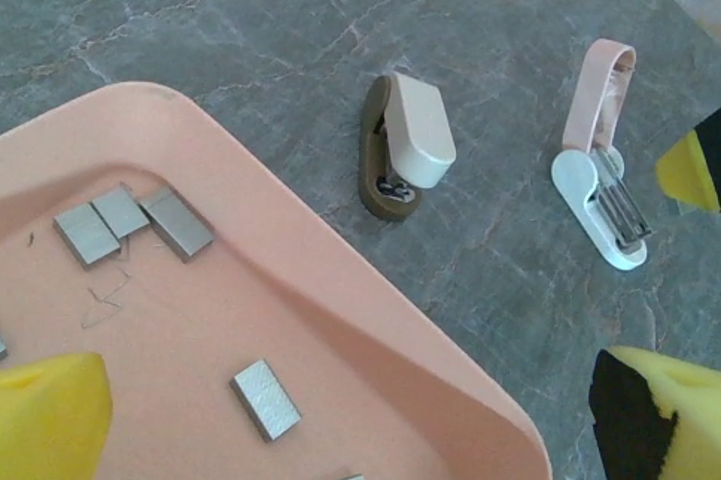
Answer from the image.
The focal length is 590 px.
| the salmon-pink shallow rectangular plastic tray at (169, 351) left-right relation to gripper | left |
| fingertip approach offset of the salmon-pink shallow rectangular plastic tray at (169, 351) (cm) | 7 |
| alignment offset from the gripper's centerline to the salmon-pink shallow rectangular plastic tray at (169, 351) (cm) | 6 left, then 6 down |
